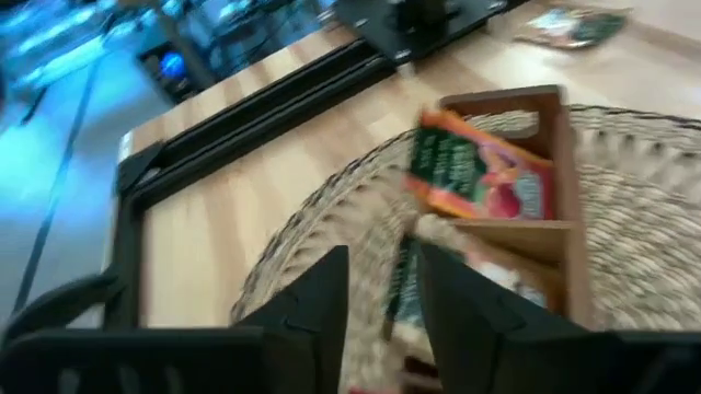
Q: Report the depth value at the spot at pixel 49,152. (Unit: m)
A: 2.592m.
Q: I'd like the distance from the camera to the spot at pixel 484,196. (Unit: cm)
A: 18.9cm.
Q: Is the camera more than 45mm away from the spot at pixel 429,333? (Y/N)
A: Y.
